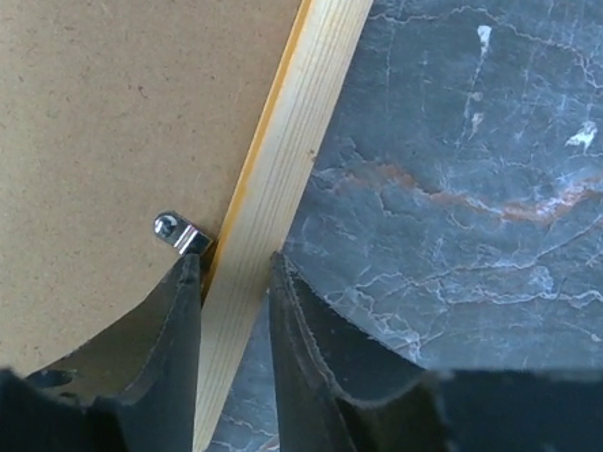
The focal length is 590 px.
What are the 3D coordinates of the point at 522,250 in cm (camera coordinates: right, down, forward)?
(6.9, 0.7, 19.5)

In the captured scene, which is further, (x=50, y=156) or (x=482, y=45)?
(x=482, y=45)

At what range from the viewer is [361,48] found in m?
0.164

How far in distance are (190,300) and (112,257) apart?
0.053 metres

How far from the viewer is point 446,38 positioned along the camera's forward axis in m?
0.171

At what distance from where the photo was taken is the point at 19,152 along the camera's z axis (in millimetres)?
142

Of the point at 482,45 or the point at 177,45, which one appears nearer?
the point at 177,45

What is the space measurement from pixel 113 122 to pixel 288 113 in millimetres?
46

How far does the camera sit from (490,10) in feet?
0.567

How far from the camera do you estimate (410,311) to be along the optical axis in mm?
188

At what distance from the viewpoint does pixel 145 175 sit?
0.153 metres

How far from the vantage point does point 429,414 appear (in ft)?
0.113

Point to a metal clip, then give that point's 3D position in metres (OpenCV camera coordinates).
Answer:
(173,228), at (-0.035, 0.001, 0.158)

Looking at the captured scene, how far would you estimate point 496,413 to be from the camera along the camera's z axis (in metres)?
0.034

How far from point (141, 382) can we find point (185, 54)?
0.336ft

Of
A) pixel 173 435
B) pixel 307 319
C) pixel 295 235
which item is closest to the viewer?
pixel 173 435

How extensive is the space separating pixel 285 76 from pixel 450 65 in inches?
2.14

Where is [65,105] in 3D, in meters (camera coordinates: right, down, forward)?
(-0.060, -0.031, 0.143)
